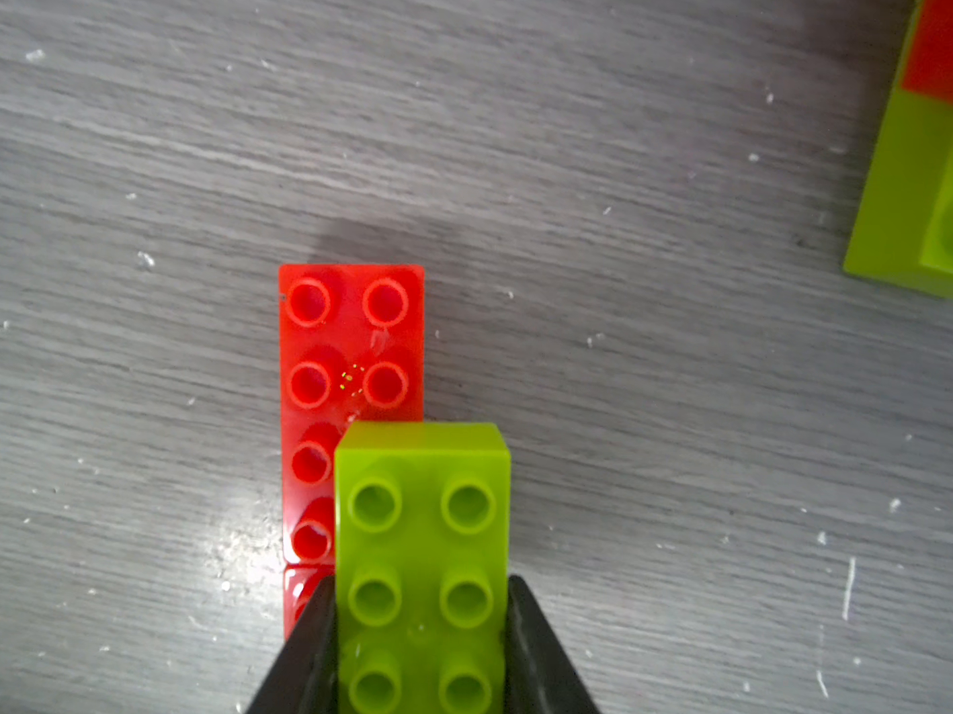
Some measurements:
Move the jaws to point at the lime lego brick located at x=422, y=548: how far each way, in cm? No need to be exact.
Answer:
left 0 / up 2
